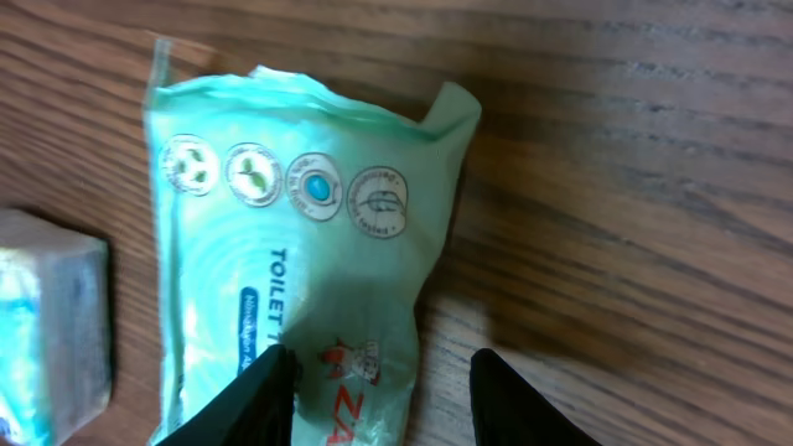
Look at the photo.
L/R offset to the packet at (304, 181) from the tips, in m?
0.018 m to the left
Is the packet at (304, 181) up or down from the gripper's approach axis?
up
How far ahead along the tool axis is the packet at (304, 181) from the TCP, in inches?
0.3 in
